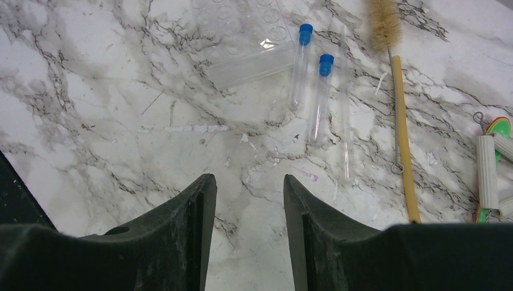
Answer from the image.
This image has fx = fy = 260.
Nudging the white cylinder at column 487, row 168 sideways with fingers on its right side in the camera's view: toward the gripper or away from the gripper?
toward the gripper
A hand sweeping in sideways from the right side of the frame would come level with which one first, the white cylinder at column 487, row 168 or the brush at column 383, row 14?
the white cylinder
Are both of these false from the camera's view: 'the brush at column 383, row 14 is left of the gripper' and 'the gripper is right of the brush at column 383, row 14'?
yes
